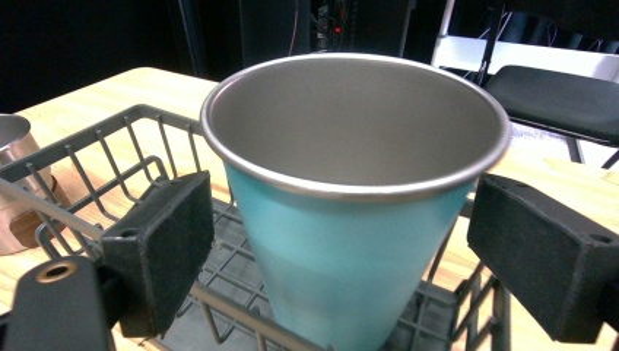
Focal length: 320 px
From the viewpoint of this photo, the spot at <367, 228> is 7.2 cm away.
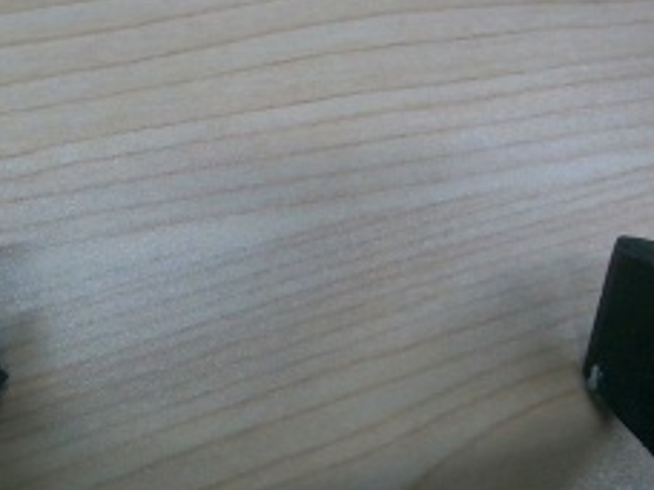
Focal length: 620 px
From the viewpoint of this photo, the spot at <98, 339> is 9.5 cm away.
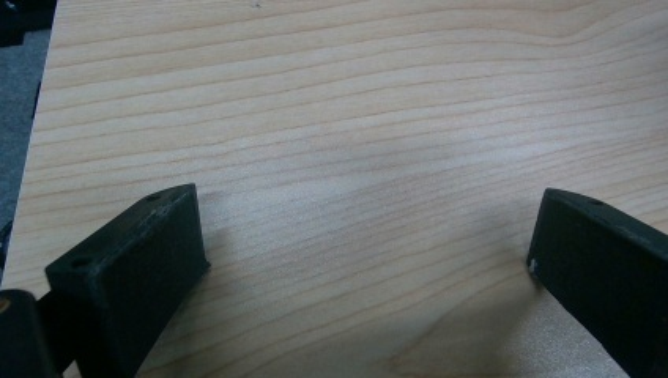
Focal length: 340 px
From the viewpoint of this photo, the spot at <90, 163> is 11.1 cm away.
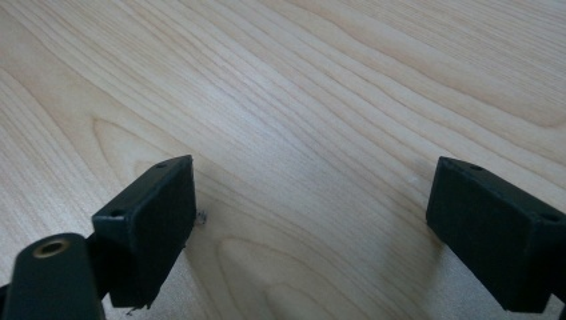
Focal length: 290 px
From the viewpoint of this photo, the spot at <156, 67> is 13.6 cm away.
